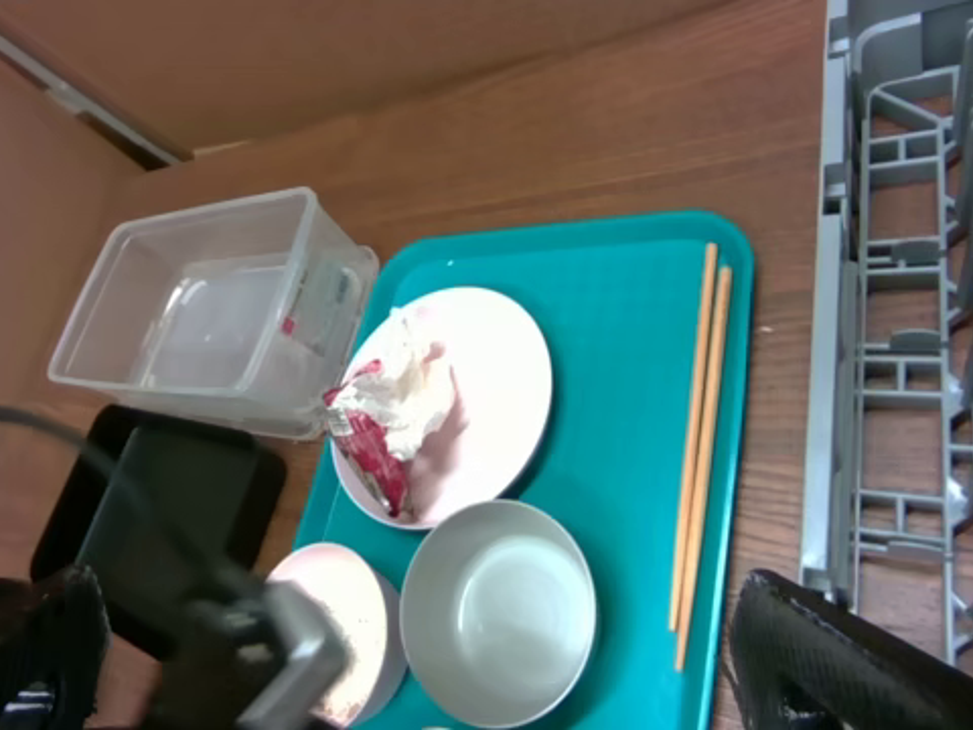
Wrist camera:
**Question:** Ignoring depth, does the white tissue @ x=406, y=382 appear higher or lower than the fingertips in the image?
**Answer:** higher

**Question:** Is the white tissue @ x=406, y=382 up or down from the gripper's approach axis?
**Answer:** down

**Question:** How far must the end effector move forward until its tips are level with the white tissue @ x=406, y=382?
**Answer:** 35.8 cm

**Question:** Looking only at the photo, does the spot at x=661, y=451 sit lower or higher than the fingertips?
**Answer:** higher

